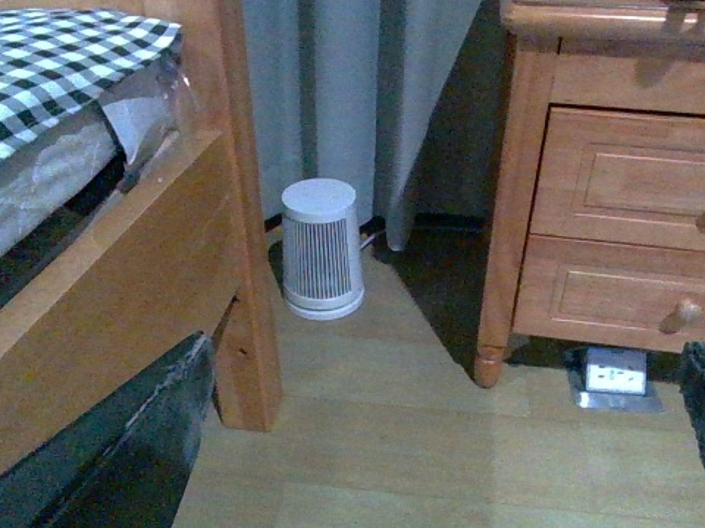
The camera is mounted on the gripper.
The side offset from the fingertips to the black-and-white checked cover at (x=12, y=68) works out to 21.9 centimetres left.
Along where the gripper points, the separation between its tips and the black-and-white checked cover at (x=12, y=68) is 24.7 centimetres.
